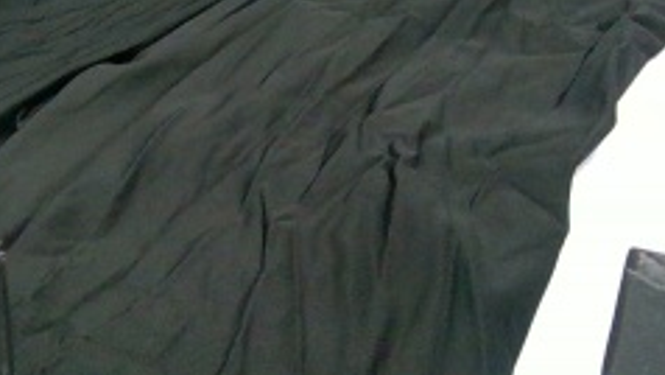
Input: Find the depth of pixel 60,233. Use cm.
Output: around 19.6 centimetres
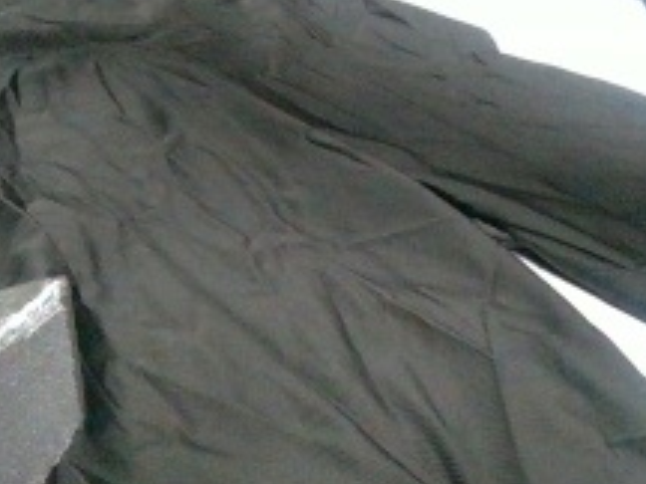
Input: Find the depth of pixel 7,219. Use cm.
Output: around 21.4 centimetres
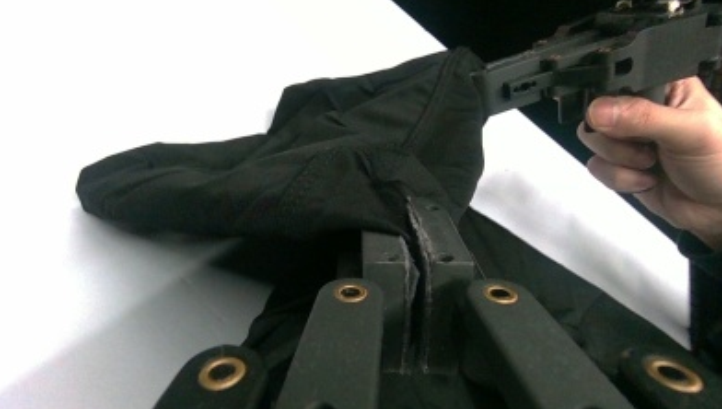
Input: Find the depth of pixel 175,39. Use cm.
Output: around 25.2 centimetres
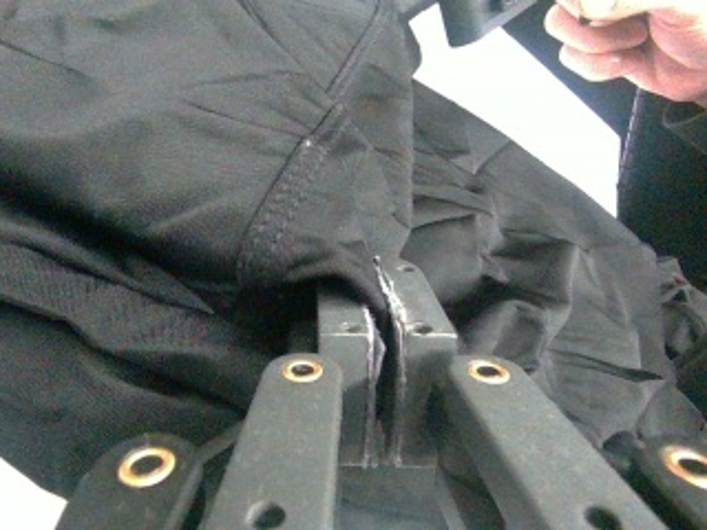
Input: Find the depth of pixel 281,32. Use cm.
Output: around 14.2 centimetres
